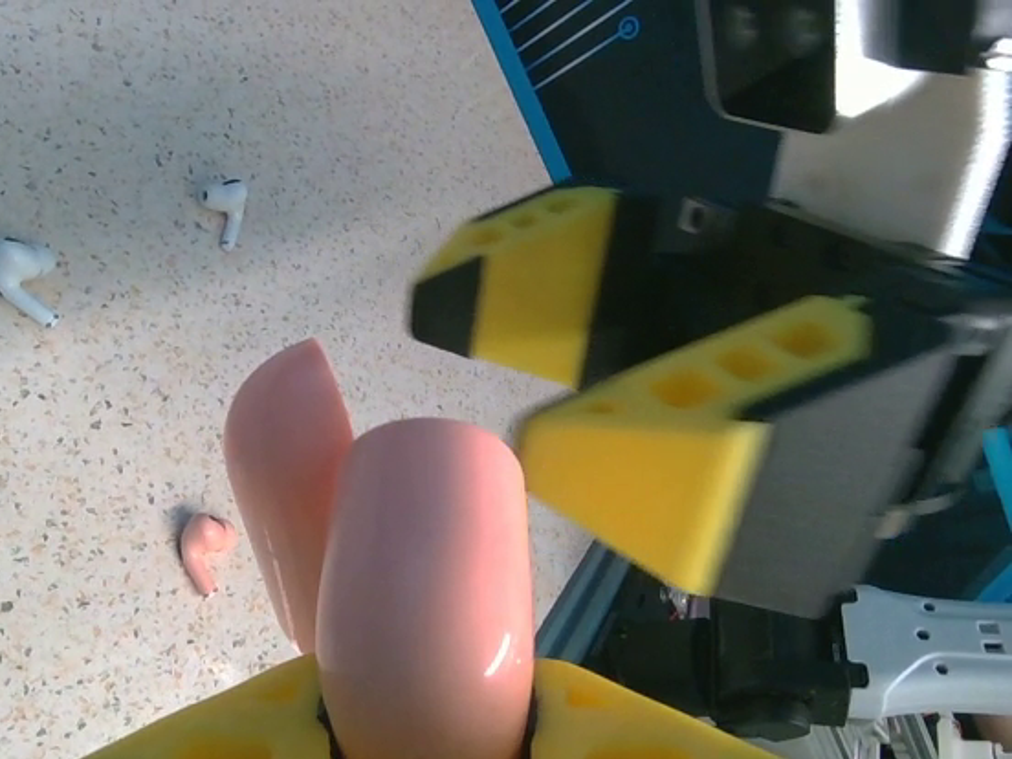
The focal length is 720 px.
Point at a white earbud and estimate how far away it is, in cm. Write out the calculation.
Pixel: (219, 197)
Opposite edges: (223, 180), (223, 250)
Size in the image = 250 - 180 = 70 px
Real size: about 3.1 cm
Distance = focal length * real size / size in the image = 720 * 3.1 / 70 = 31.9 cm
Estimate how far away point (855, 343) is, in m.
0.118
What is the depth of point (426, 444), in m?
0.070
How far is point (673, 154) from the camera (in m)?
0.630
